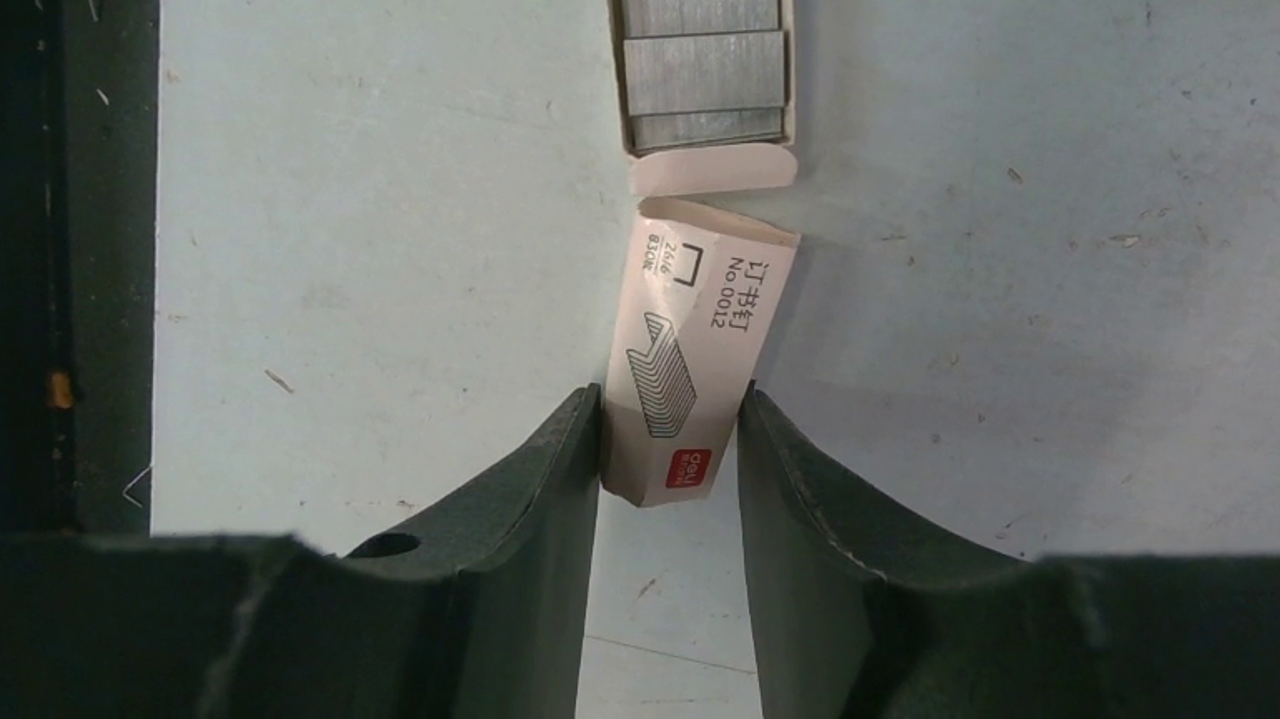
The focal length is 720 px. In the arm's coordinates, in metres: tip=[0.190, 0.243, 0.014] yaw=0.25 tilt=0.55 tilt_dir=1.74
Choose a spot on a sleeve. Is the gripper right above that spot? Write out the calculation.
Sleeve: pixel (688, 361)
Spot straight below the gripper: (667, 401)
Error right in the image ≈ 0.003 m
Error up in the image ≈ 0.017 m
Image right, in the arm's axes = (cos(yaw), sin(yaw)) = (cos(0.25), sin(0.25)) = (0.969, 0.247)
Image up, in the arm's axes = (-sin(yaw), cos(yaw)) = (-0.247, 0.969)
Move = error right × image right + error up × image up = 0.003 × (0.969, 0.247) + 0.017 × (-0.247, 0.969) = (-0.001, 0.017) m
New position = tip + move = (0.190, 0.243) + (-0.001, 0.017) = (0.189, 0.260) m
Length of the move = √((-0.001)² + 0.017²) = 0.017 m
Lined up (within 0.02 m)? 0.017 < 0.02, so yes
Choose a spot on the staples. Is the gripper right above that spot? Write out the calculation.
Staples: pixel (703, 45)
Spot straight below the gripper: (667, 401)
Error right in the image ≈ 0.006 m
Error up in the image ≈ 0.070 m
Image right, in the arm's axes = (cos(yaw), sin(yaw)) = (cos(0.25), sin(0.25)) = (0.969, 0.247)
Image up, in the arm's axes = (-sin(yaw), cos(yaw)) = (-0.247, 0.969)
Move = error right × image right + error up × image up = 0.006 × (0.969, 0.247) + 0.070 × (-0.247, 0.969) = (-0.011, 0.069) m
New position = tip + move = (0.190, 0.243) + (-0.011, 0.069) = (0.179, 0.312) m
Length of the move = √((-0.011)² + 0.069²) = 0.070 m
Lined up (within 0.02 m)? 0.070 ≥ 0.02, so no
